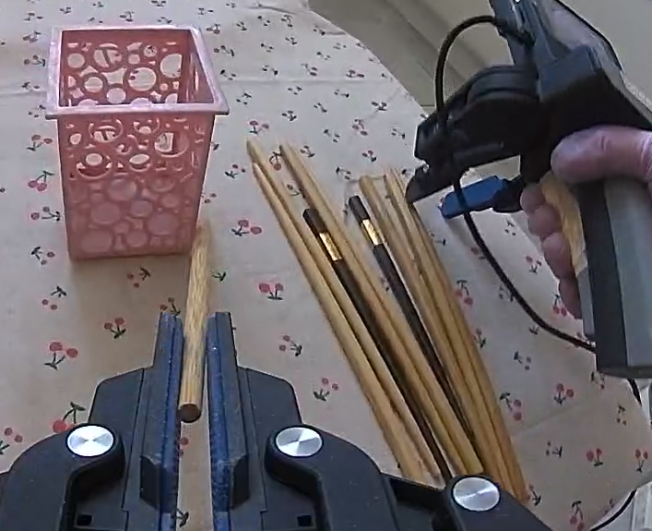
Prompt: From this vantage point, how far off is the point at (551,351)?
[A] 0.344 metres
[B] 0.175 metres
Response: A

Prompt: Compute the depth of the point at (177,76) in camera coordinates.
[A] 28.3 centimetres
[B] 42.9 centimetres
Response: A

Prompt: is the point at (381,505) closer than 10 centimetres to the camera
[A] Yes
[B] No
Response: A

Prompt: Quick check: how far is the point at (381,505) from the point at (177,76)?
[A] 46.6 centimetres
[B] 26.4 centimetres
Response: B

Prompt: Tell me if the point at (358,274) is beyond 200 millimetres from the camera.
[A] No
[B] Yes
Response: B

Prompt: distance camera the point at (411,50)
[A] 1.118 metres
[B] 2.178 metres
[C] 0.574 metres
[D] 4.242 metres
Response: A

